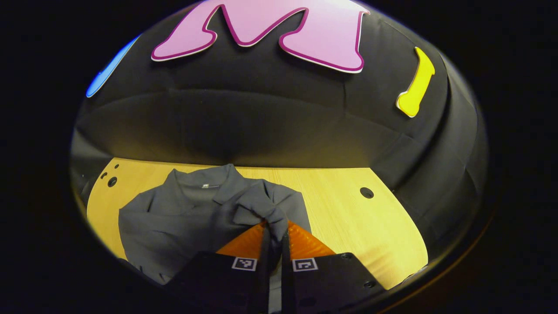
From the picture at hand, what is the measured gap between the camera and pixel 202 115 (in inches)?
8.37

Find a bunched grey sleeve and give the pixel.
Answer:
(261, 207)

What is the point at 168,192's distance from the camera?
0.246 m

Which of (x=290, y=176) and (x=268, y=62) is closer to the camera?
(x=268, y=62)

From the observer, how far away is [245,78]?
0.174 meters

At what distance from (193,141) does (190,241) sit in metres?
0.232

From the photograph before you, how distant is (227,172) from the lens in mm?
352

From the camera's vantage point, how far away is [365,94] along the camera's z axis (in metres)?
0.211

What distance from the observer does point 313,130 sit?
0.923 feet

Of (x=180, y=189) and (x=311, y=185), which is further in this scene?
(x=311, y=185)

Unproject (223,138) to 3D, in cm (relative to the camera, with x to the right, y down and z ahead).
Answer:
(-11.3, -5.0, 26.9)

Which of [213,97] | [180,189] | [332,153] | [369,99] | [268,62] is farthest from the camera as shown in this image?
[332,153]

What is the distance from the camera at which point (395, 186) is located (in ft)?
1.803

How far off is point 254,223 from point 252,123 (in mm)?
193

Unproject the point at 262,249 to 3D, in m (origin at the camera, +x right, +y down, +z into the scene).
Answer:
(-0.012, 0.075, 0.082)

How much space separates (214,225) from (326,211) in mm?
262

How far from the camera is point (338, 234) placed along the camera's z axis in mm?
260

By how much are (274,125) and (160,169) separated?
36.1 centimetres
